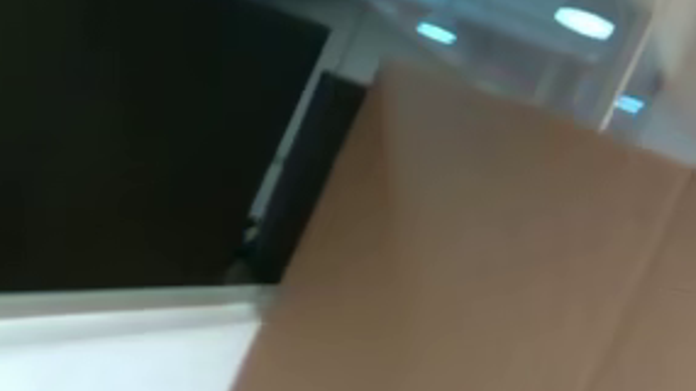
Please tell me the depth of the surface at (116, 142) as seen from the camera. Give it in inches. In this image, the depth of the surface at (116, 142) is roughly 32.4 in.
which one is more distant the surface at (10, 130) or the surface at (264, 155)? Checking the surface at (10, 130) against the surface at (264, 155), the farther from the camera turns out to be the surface at (264, 155).
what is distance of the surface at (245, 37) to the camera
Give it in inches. Along the camera's viewing axis, the surface at (245, 37) is 37.3 in out.
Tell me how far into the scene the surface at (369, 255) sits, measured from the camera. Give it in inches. Relative to the camera, the surface at (369, 255) sits at a depth of 41.9 in.
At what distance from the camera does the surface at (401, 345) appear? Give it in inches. The picture puts the surface at (401, 345) at a depth of 40.6 in.
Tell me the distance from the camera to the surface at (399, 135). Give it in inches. Measured from the camera, the surface at (399, 135) is 42.2 in away.
